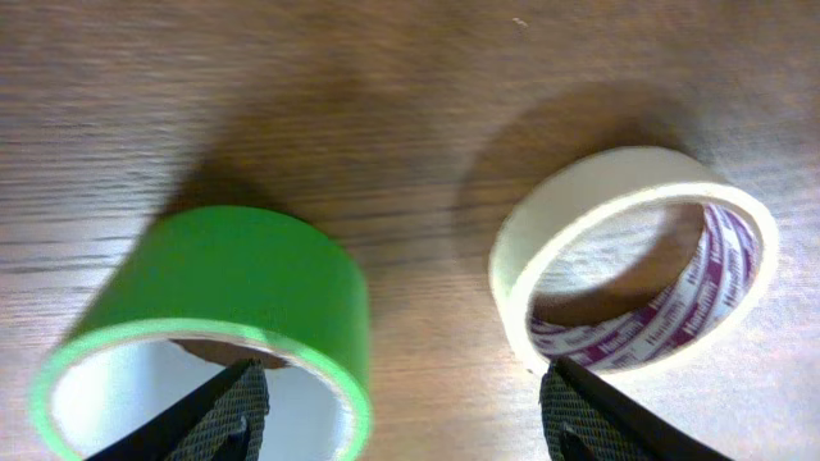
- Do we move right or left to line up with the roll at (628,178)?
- Right
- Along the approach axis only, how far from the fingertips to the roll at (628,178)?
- 4.8 centimeters
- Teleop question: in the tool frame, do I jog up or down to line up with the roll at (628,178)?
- Up
